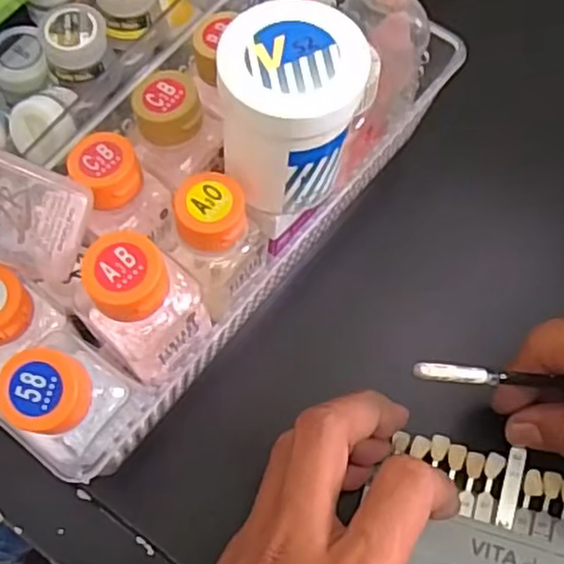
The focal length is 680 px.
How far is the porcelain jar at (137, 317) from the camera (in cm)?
26.8
